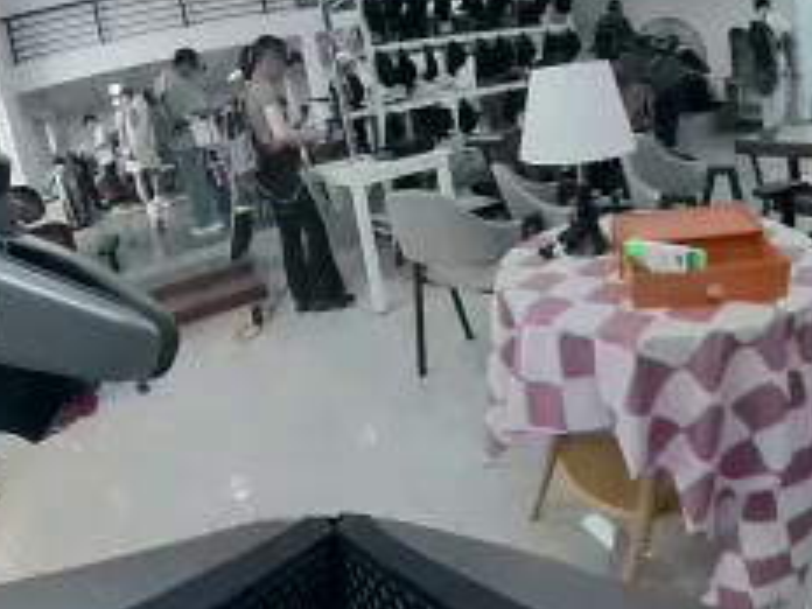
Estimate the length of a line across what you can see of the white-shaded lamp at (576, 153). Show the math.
Real size ~ 17.5 cm
Endpoints: (519, 144), (616, 160)
Size in the image = sqrt((616 - 519)**2 + (160 - 144)**2) = 98 px
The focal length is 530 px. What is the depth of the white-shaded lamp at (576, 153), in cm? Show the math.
Depth = focal length * real size / size in the image = 530 * 17.5 / 98 = 94.6 cm
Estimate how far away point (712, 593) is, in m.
0.828
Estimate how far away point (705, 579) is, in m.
0.947
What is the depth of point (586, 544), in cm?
116.8
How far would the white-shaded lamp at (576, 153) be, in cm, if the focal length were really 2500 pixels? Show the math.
Depth = focal length * real size / size in the image = 2500 * 17.5 / 98 = 446.4 cm
